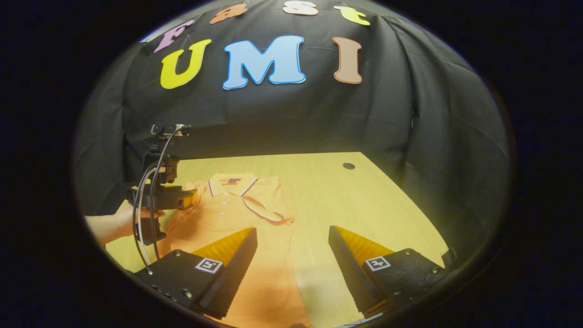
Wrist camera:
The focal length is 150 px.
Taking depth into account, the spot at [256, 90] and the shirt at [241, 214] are 52.5 centimetres apart.
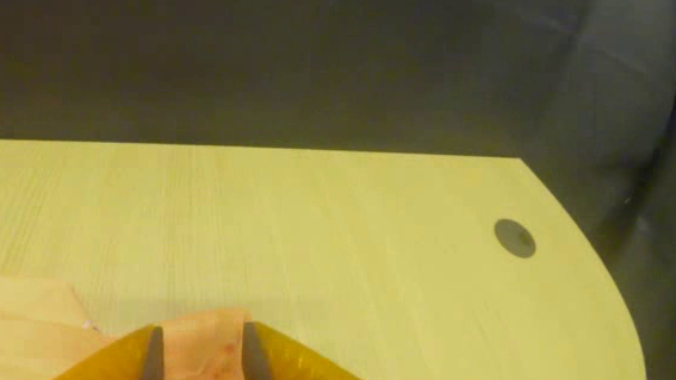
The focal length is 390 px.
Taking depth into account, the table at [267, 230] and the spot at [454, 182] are 22.3 centimetres apart.
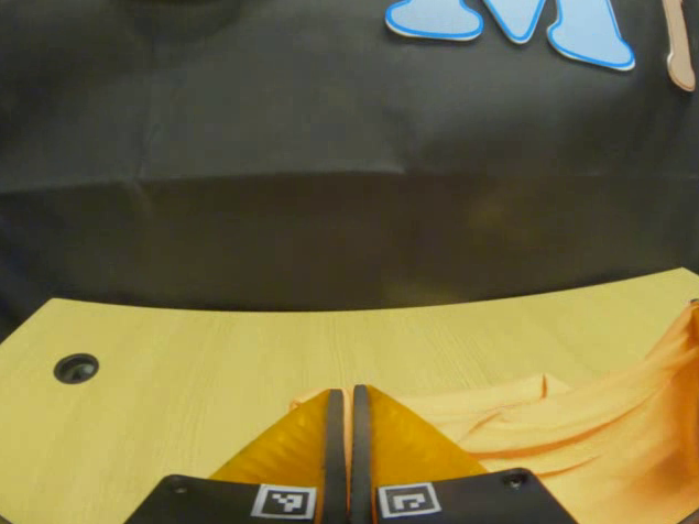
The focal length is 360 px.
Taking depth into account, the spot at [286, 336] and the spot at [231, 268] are 10.9 centimetres apart.
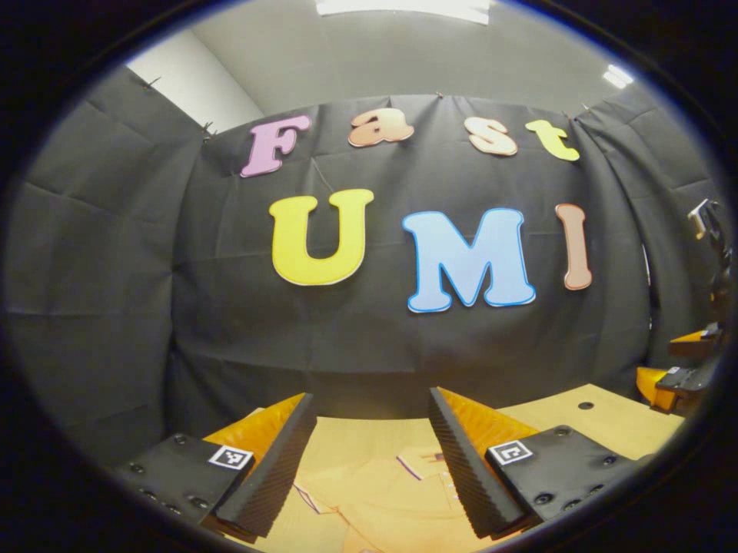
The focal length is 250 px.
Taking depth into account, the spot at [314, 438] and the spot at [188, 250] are 86.3 centimetres apart.
